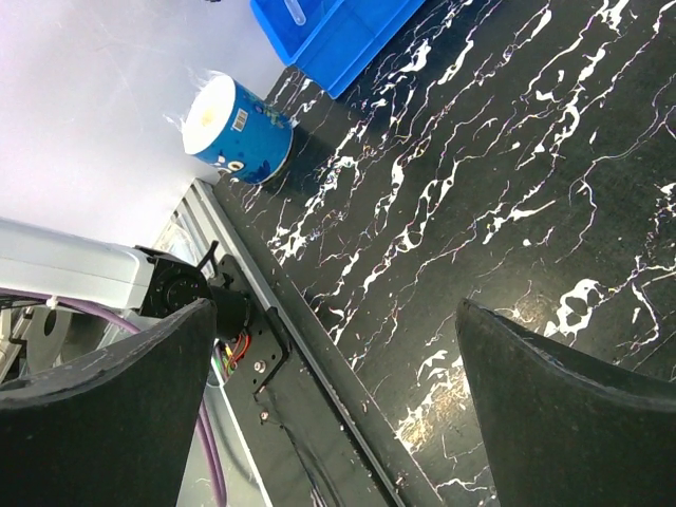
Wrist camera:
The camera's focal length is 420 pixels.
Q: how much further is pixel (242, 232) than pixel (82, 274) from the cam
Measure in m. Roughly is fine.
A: 0.24 metres
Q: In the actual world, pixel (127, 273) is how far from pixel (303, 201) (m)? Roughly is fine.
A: 0.22 metres
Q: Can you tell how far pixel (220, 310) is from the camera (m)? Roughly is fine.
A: 0.48 metres
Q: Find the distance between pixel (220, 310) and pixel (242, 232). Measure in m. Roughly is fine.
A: 0.16 metres
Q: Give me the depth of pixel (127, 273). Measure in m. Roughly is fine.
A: 0.39 metres
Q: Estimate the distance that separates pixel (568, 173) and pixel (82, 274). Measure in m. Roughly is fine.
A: 0.42 metres
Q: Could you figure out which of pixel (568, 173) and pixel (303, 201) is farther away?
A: pixel (303, 201)
